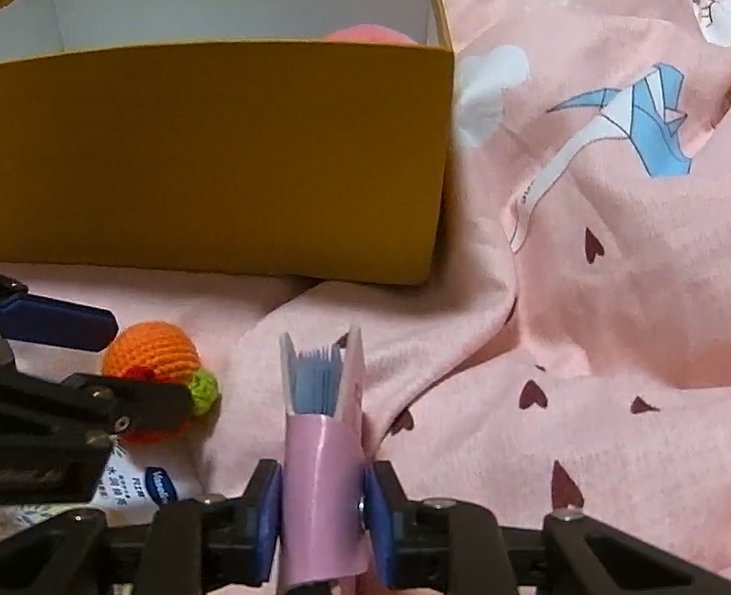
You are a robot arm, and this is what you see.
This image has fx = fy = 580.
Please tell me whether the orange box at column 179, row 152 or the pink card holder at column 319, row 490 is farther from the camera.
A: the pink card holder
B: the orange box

B

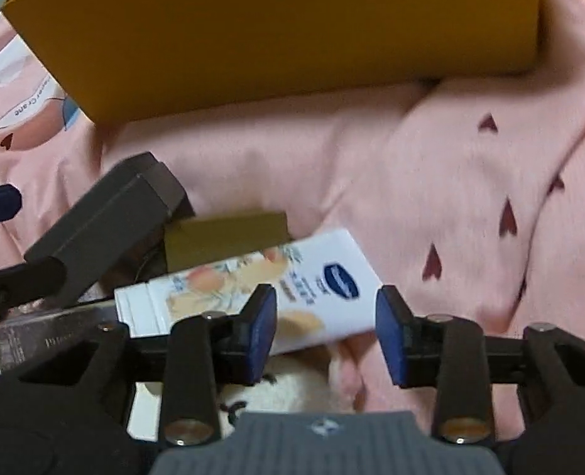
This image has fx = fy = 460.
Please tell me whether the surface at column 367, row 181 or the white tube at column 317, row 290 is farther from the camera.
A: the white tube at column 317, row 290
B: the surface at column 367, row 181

B

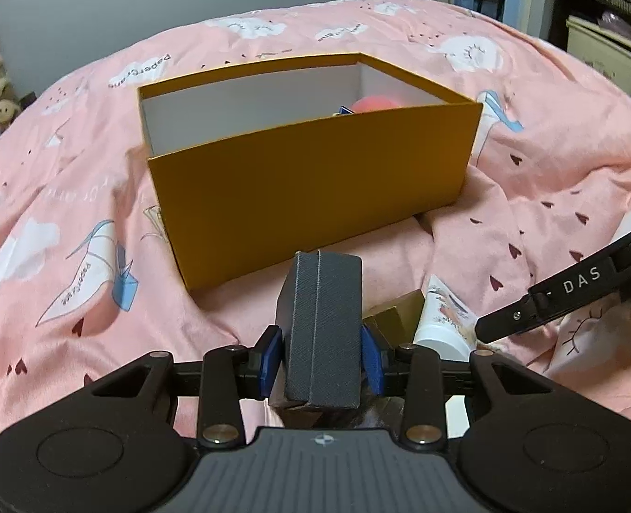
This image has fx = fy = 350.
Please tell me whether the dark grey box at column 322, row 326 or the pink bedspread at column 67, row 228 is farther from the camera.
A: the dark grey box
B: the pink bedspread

B

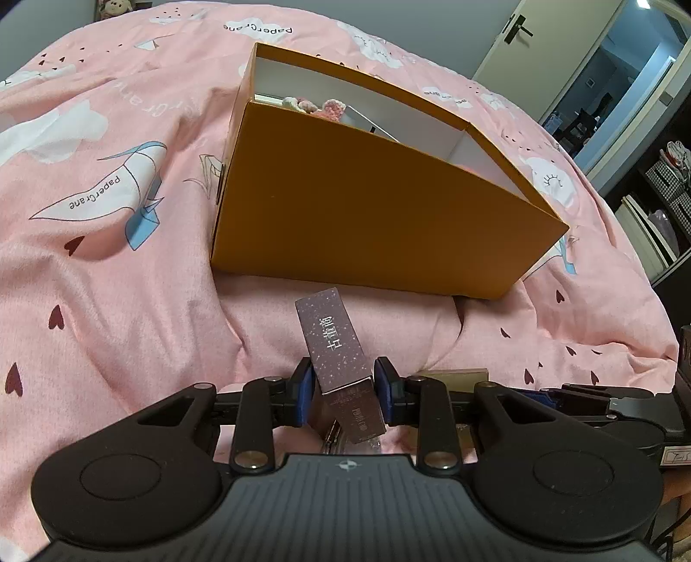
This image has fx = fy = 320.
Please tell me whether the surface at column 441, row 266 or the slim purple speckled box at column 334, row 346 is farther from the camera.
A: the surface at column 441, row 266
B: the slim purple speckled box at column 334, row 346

A

